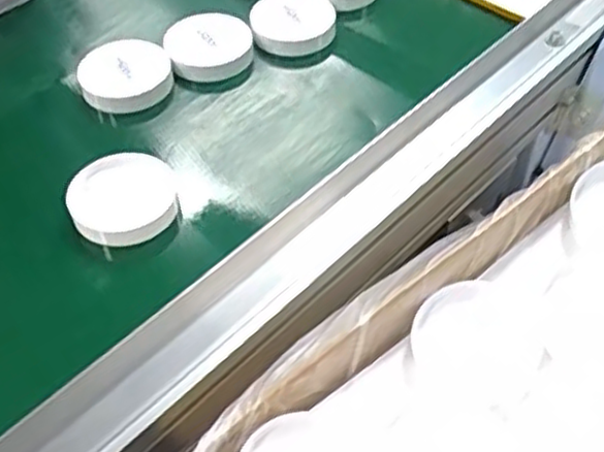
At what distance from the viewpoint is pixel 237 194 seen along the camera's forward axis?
1.901 ft

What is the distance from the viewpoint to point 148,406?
456 mm

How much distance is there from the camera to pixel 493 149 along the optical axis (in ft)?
2.15

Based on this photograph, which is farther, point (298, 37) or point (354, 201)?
point (298, 37)

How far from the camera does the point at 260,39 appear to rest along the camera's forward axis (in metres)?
0.70

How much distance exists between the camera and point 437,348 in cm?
47.8

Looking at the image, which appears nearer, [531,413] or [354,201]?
[531,413]

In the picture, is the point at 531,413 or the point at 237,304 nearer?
the point at 531,413

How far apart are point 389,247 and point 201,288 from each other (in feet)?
0.54

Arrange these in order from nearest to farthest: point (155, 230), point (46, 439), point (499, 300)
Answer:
point (46, 439)
point (499, 300)
point (155, 230)

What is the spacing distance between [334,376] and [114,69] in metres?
0.34

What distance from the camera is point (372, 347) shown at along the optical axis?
18.65 inches

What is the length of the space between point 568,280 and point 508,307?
0.145ft

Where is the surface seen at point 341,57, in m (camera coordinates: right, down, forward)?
(0.037, -0.159, 0.719)

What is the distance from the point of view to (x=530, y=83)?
2.167 feet

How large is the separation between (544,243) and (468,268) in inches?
2.30

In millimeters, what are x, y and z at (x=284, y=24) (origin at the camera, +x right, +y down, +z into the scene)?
(-16, -186, 704)

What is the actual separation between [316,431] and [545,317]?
0.16m

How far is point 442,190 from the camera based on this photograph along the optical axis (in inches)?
24.29

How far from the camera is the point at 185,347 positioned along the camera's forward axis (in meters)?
0.49

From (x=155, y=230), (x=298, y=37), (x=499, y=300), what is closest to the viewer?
(x=499, y=300)

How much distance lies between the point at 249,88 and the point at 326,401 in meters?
0.32

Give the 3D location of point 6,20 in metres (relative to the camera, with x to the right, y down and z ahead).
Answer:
(-0.294, -0.205, 0.769)
